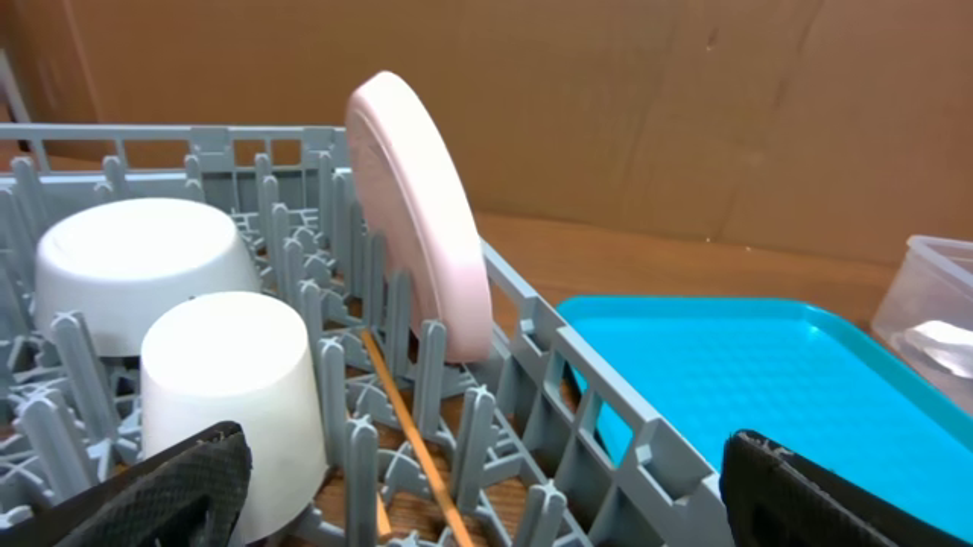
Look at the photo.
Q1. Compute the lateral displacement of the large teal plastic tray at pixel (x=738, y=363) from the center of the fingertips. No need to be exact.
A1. 0.21 metres right

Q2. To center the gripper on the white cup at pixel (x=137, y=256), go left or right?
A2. Left

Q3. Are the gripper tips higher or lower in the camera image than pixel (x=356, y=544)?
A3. Higher

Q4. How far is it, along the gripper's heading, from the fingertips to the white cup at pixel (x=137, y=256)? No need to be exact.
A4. Approximately 0.16 metres

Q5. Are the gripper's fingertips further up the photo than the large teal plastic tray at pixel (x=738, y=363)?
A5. No

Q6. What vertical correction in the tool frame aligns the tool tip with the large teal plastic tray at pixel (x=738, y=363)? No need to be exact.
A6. 0.17 metres down

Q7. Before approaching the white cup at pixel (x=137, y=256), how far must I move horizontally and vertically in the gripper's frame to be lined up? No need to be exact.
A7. 0.18 metres left, 0.03 metres down

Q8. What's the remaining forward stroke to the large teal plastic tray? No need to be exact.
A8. Approximately 0.26 metres

